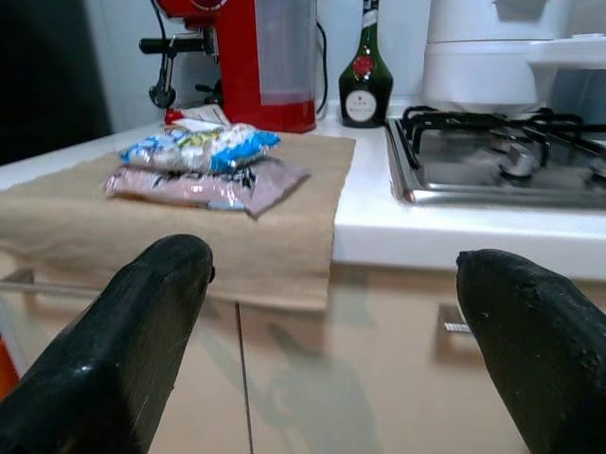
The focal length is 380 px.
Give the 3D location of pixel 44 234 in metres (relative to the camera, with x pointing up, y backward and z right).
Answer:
(-0.009, -0.340, -0.232)

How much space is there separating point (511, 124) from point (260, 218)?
403 mm

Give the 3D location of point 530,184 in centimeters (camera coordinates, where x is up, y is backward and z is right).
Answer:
(3.4, -33.3, 19.8)

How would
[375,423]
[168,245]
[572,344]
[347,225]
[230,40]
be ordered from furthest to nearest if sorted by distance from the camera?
[230,40]
[375,423]
[347,225]
[168,245]
[572,344]

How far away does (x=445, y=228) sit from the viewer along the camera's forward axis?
0.291 meters

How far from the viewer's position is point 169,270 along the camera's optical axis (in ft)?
0.253

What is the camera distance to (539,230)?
28.1 centimetres

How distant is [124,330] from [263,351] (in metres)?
0.342

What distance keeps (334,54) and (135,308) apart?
75.4 centimetres

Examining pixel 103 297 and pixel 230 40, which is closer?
pixel 103 297

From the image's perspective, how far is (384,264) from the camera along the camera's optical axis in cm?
30.8

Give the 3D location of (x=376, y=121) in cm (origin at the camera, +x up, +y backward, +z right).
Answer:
(18.4, -68.5, 13.0)

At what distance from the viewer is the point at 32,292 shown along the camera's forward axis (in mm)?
400

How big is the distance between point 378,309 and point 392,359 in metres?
0.060

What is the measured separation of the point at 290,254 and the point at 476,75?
398 mm

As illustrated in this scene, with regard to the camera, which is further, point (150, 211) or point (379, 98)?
point (379, 98)

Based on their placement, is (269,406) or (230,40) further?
(230,40)

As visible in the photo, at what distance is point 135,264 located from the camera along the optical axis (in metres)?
0.077

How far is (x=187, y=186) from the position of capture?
0.313 m

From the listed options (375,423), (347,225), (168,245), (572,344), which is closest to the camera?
(572,344)

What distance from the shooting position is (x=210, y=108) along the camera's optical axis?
592mm

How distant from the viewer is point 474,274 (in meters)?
0.094

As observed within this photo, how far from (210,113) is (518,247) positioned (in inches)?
18.73
